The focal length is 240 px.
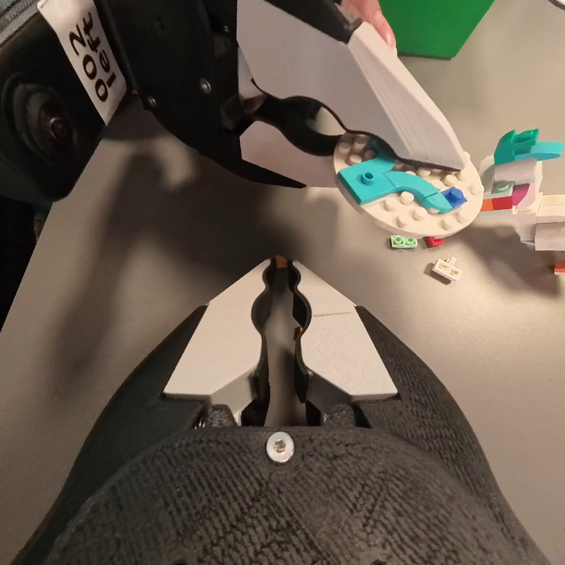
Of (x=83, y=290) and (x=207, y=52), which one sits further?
(x=83, y=290)

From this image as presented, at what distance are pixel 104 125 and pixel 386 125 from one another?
0.12m

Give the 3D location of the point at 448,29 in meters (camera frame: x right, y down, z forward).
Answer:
(0.135, -0.206, 0.193)

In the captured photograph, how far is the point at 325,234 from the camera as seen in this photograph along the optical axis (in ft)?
0.54

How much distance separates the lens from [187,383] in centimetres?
6.7

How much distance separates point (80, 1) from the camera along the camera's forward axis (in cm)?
9.0

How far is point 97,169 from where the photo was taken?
173 millimetres

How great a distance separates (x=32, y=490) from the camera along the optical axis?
118 millimetres

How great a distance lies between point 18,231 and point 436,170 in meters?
0.32

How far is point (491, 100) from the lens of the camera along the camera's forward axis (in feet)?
0.66

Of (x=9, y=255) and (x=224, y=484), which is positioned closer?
(x=224, y=484)

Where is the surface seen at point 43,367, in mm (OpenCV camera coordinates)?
(-135, 48, 134)

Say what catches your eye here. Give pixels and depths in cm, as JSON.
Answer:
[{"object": "white round plate", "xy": [409, 202], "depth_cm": 8.9}, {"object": "grey counter", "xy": [183, 244], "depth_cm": 15.8}, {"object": "white bird-like model", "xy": [519, 189], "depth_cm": 12.8}]

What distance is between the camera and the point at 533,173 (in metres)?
0.12

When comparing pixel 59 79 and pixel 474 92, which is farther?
pixel 474 92

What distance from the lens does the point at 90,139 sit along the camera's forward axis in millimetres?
102

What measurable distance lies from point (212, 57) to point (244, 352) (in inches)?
4.53

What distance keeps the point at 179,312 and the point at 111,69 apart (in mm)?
123
